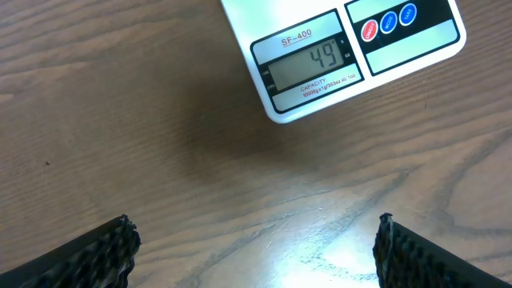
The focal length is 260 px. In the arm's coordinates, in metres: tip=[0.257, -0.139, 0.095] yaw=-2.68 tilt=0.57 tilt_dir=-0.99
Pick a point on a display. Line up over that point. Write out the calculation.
Display: pixel (318, 58)
Where the gripper would land: (264, 203)
Gap right in the image ≈ 0.038 m
Gap up in the image ≈ 0.104 m
Image right, in the arm's axes = (cos(yaw), sin(yaw)) = (cos(-2.68), sin(-2.68)) = (-0.895, -0.445)
Image up, in the arm's axes = (-sin(yaw), cos(yaw)) = (0.445, -0.895)
Move = gap right × image right + gap up × image up = 0.038 × (-0.895, -0.445) + 0.104 × (0.445, -0.895) = (0.012, -0.110) m
Target = tip + move = (0.257, -0.139) + (0.012, -0.110) = (0.269, -0.249) m
Length of the move = √(0.012² + (-0.110)²) = 0.111 m
Already lined up (within 0.02 m)? 0.111 ≥ 0.02, so no
